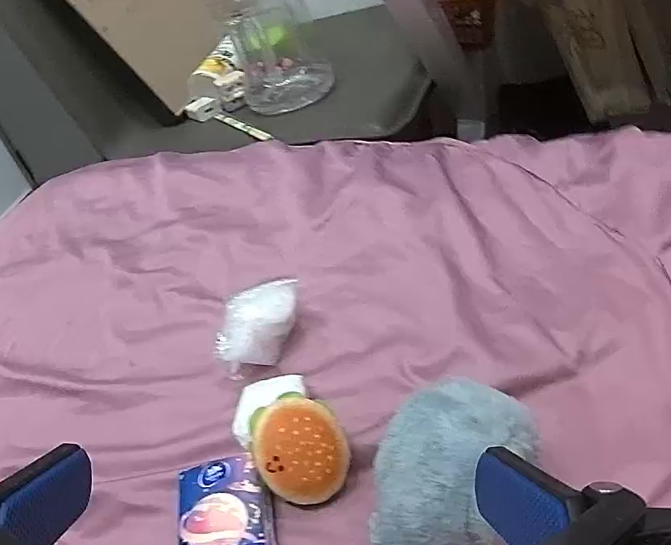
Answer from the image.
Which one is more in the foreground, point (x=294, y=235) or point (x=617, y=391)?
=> point (x=617, y=391)
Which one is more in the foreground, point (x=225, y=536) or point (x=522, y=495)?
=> point (x=522, y=495)
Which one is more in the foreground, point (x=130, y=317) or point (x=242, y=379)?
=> point (x=242, y=379)
